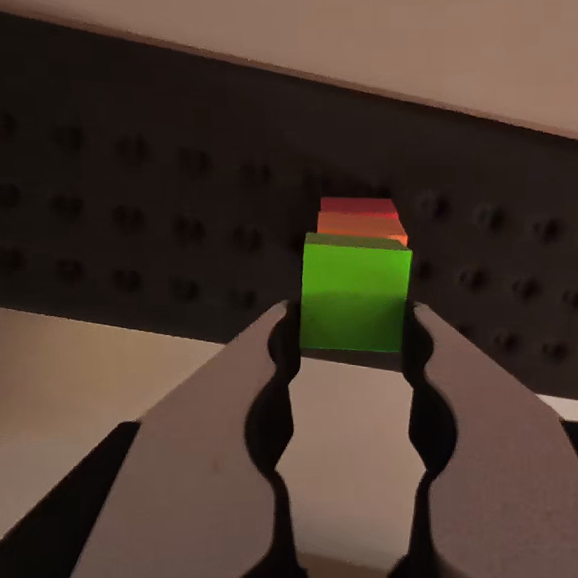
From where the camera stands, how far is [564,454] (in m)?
0.079

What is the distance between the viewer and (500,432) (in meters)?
0.086

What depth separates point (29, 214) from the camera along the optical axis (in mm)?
220

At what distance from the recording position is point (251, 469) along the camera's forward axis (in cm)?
8.2

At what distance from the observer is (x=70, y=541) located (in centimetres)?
7.4

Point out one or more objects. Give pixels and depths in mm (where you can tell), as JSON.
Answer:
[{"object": "orange block", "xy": [363, 232]}, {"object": "lime green block", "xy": [356, 299], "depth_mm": 133}]

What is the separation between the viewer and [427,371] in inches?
4.07

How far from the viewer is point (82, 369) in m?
0.255

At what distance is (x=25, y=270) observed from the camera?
22.7 cm
